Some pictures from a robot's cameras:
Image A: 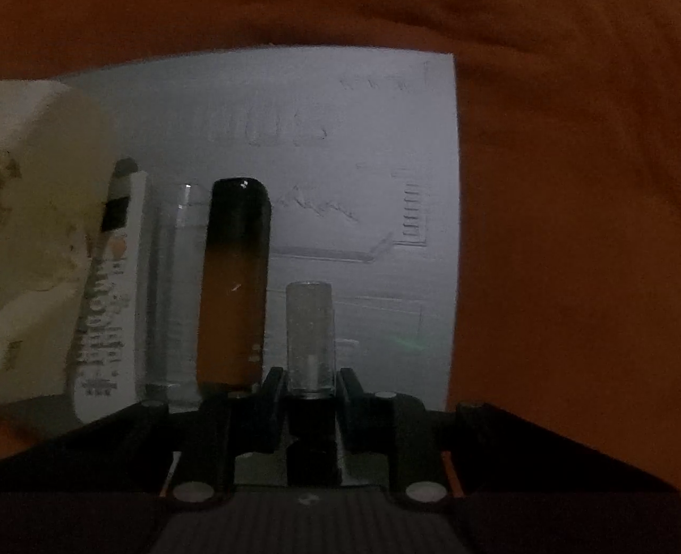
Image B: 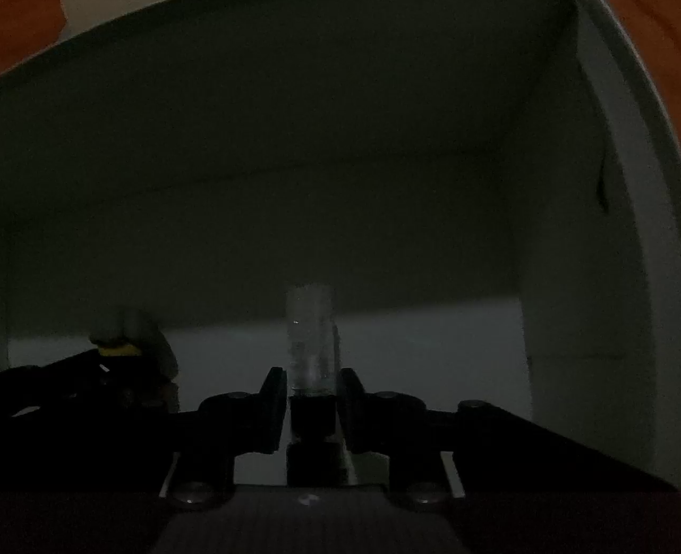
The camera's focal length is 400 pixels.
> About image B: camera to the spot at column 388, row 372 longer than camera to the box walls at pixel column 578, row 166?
yes
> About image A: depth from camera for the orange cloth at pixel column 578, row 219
That's 22.0 cm.
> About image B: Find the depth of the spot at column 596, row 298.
Looks like 13.1 cm.
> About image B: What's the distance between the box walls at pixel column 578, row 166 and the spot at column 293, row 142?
It comes to 13.5 cm.
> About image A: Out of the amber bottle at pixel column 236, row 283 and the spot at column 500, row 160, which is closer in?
The amber bottle at pixel column 236, row 283, it seems.
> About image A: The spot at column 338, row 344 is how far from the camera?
It's about 18.8 cm away.
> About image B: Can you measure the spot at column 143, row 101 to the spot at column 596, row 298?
~19.7 cm
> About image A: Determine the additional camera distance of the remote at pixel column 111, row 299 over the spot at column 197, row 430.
10.0 cm, approximately.
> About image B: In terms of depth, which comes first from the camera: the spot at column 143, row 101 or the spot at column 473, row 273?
Should be the spot at column 143, row 101.
